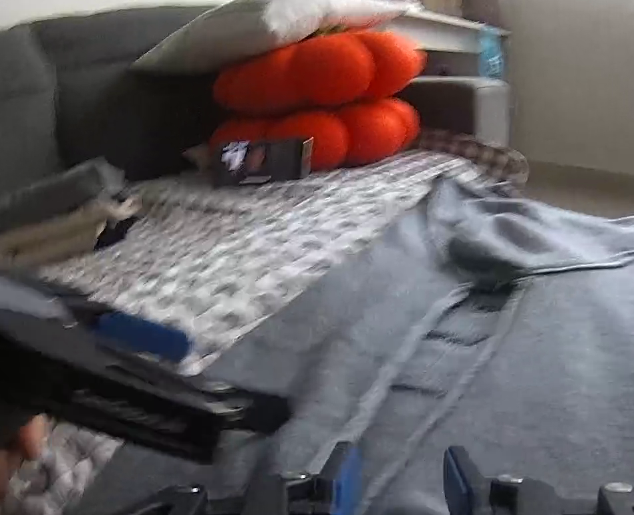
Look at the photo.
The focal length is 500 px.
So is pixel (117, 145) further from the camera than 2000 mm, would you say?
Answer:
No.
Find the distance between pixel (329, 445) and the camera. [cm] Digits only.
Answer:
18.3
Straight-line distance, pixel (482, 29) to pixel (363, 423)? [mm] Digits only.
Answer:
1974
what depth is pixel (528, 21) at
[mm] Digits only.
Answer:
2027
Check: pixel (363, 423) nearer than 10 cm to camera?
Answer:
No.
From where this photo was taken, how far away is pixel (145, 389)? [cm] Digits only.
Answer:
13.7
